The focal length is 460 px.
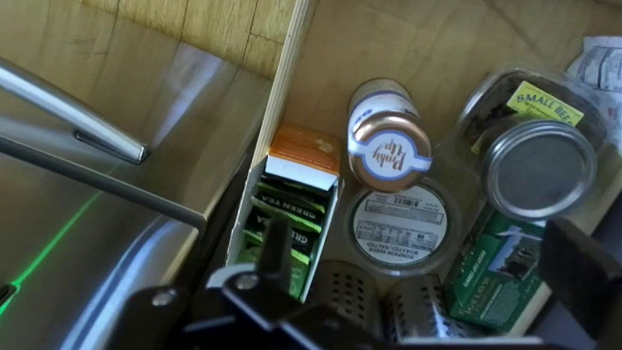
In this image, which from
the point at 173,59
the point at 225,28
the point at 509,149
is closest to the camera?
the point at 509,149

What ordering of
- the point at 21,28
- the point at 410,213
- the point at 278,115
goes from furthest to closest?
1. the point at 21,28
2. the point at 410,213
3. the point at 278,115

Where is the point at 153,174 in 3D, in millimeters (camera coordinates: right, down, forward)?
(-165, 0, 495)

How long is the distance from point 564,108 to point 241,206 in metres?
0.30

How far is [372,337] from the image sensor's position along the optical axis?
0.09 meters

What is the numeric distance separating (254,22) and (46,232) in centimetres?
72.4

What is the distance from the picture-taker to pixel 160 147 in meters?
0.55

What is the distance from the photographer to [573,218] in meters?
0.42

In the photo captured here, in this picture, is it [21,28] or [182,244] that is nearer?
[182,244]

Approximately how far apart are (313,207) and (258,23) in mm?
688

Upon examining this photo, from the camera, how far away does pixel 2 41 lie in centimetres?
66.6

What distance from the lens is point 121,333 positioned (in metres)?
0.10

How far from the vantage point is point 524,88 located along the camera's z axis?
0.40m

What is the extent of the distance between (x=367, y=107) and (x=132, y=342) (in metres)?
0.32

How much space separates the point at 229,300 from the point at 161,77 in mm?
694

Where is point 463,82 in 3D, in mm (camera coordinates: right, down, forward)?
(154, -93, 466)

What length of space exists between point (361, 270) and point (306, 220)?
0.12m

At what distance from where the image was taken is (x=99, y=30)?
2.776ft

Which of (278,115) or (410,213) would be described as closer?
(278,115)

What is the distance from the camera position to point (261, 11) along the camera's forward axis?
985 mm

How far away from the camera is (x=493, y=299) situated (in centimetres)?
47.0

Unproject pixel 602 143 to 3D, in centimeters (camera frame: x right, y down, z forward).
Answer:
(26.1, -2.8, 41.0)

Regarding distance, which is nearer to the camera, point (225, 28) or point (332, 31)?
point (332, 31)
